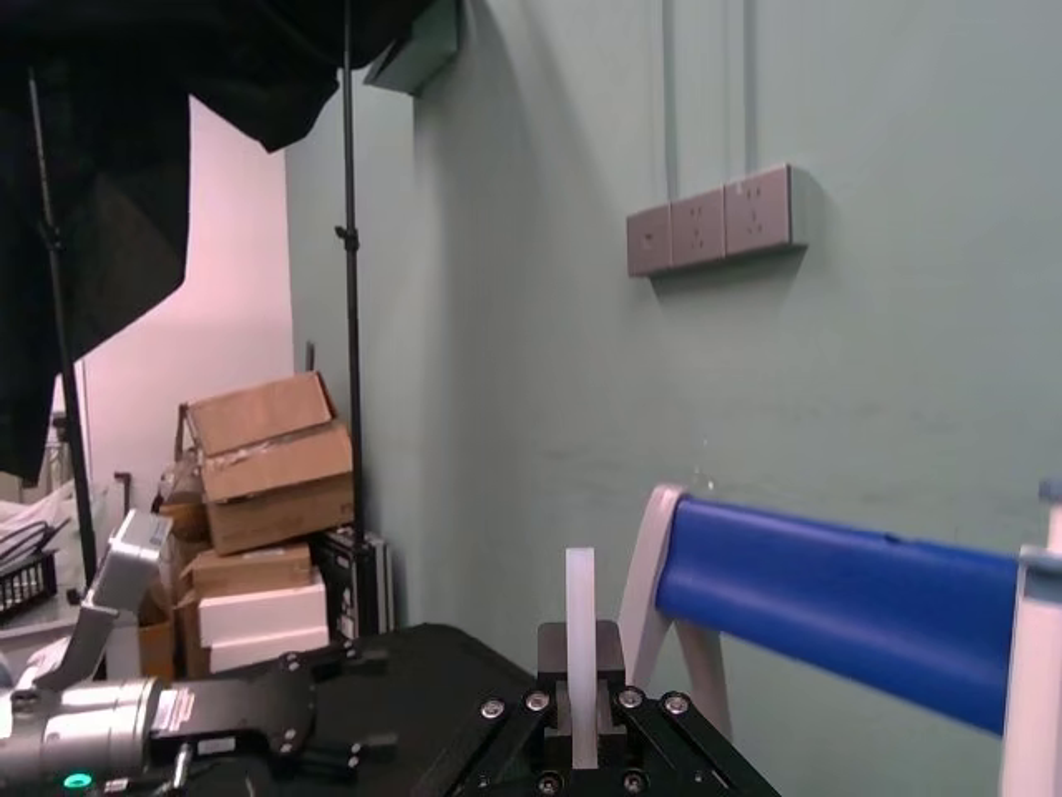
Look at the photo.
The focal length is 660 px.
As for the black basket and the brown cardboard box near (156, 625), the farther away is the brown cardboard box.
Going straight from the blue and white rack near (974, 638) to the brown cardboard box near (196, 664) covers eighty-five inches.
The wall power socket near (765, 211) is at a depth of twenty-nine inches.
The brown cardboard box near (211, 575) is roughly four inches across.
